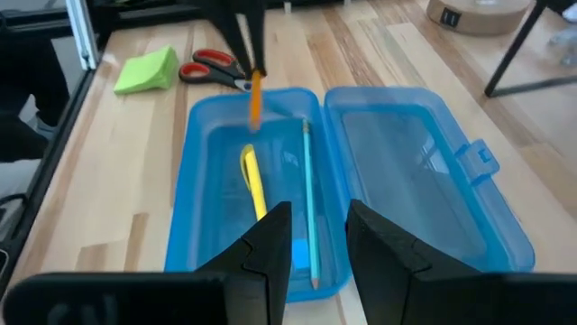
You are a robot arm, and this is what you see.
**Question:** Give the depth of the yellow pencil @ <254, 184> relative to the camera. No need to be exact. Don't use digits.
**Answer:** twenty-eight centimetres

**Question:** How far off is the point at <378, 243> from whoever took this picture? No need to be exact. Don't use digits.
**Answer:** seven centimetres

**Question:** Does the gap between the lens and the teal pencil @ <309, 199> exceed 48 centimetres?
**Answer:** nope

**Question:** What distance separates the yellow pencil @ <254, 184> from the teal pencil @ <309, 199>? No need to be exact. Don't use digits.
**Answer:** five centimetres

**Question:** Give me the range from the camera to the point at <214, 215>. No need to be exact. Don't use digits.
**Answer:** twenty-eight centimetres

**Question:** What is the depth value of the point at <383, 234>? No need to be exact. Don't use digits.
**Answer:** eight centimetres

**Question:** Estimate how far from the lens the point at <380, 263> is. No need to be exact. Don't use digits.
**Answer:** seven centimetres

